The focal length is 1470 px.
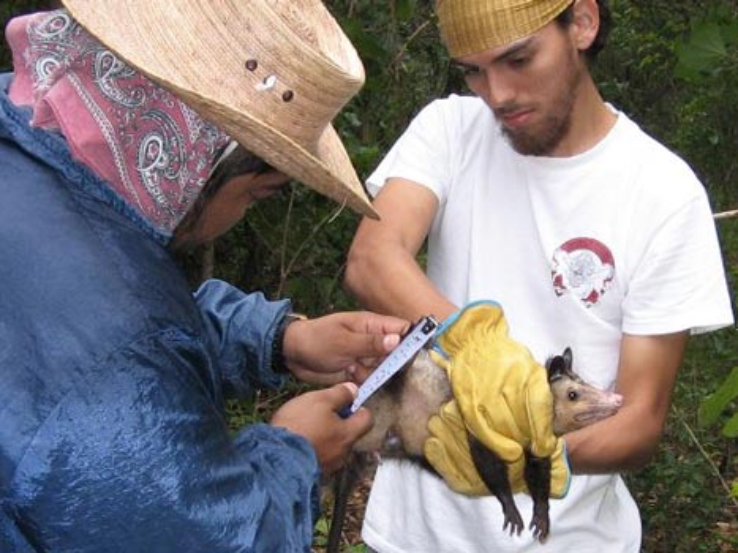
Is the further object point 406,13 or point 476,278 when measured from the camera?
point 406,13

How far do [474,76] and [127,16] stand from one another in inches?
50.1

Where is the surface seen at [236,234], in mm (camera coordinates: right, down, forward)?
(-636, -201, 7098)

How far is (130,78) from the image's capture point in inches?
83.3

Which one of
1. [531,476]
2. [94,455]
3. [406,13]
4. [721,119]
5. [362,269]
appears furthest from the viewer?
[721,119]

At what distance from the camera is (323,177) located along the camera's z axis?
88.8 inches

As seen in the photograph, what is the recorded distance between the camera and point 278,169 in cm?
220

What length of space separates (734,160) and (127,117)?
35.4 ft

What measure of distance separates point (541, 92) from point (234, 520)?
149 cm

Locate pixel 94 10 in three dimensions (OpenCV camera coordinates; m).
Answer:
(-0.39, -0.38, 2.11)

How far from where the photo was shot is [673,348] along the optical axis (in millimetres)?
3086

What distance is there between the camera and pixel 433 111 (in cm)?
340

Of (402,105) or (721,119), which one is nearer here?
(402,105)

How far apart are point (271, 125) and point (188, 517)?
0.58 meters

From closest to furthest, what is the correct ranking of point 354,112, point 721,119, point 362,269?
point 362,269
point 354,112
point 721,119

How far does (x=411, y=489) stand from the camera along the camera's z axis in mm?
3233

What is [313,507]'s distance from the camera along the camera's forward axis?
224cm

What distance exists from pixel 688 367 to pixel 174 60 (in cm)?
546

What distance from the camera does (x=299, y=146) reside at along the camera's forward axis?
218 cm

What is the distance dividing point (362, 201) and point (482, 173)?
3.00ft

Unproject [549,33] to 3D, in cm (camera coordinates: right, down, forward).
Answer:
(39, -53, 318)

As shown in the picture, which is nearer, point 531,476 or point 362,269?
point 531,476

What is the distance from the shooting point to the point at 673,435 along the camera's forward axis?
669cm
